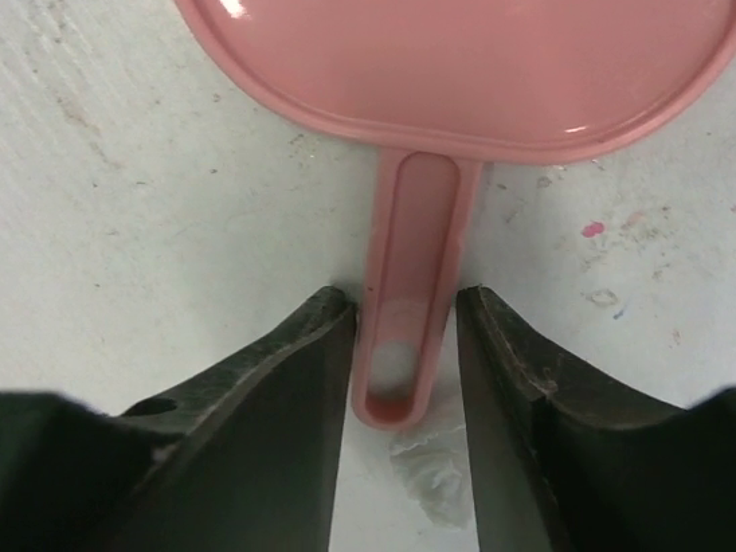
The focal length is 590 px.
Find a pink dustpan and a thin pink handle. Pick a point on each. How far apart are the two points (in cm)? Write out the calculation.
Pink dustpan: at (468, 35), depth ≈ 11.6 cm
Thin pink handle: at (429, 181), depth ≈ 13.3 cm
Difference in the image plane ≈ 2.9 cm
Depth difference = 13.3 − 11.6 = 1.7 cm
Distance = √(difference in the image plane² + depth difference²) = √(2.9² + 1.7²) = 3.4 cm
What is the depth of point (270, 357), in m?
0.09
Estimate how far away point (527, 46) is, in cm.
11.7
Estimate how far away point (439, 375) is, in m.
0.16
